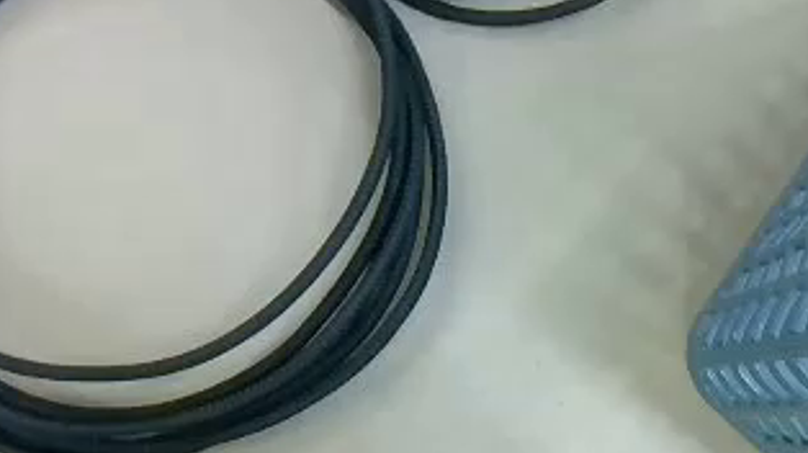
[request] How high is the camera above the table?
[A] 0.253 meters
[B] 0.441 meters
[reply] A
